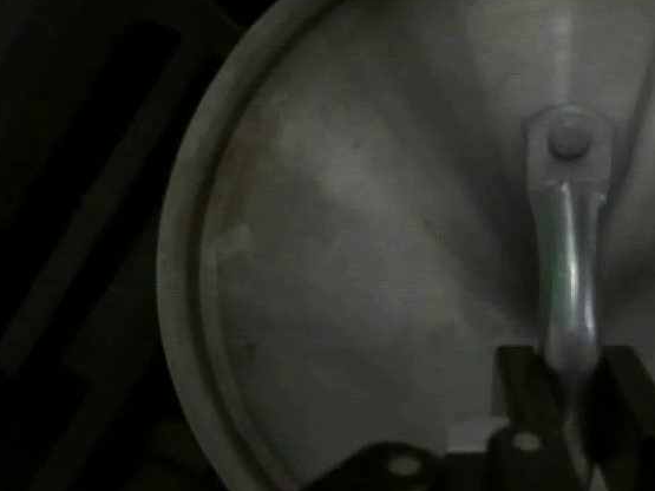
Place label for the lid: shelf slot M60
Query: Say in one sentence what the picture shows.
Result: The picture shows a dimly lit close-up of a round metal lid with a metal handle, with dark gripper fingers at the handle.
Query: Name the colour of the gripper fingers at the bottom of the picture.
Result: The gripper fingers are black.
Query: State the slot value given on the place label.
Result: The slot value is M60.
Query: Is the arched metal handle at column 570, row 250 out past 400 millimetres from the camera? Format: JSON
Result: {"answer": false}
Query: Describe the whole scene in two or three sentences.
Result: A round metal lid with a raised rim fills most of the dim view, and a shiny metal handle is fixed to it with a rivet. Dark gripper parts reach in from the bottom edge around the handle. The background on the left is very dark, with faint slanted bands.
